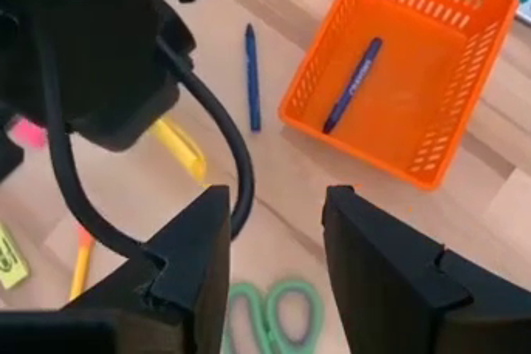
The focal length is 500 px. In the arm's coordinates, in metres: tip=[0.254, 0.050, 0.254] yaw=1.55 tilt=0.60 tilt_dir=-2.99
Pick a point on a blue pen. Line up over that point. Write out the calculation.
Blue pen: at (352, 85)
Where the gripper would land: (292, 229)
Error right in the image ≈ 0.049 m
Error up in the image ≈ 0.108 m
Image right, in the arm's axes = (cos(yaw), sin(yaw)) = (cos(1.55), sin(1.55)) = (0.021, 1.000)
Image up, in the arm's axes = (-sin(yaw), cos(yaw)) = (-1.000, 0.021)
Move = error right * image right + error up * image up = 0.049 * (0.021, 1.000) + 0.108 * (-1.000, 0.021) = (-0.107, 0.051) m
Target = tip + move = (0.254, 0.050) + (-0.107, 0.051) = (0.147, 0.101) m
Length of the move = sqrt((-0.107)^2 + 0.051^2) = 0.119 m
Lined up before moving (within 0.02 m)? 0.119 >= 0.02, so no
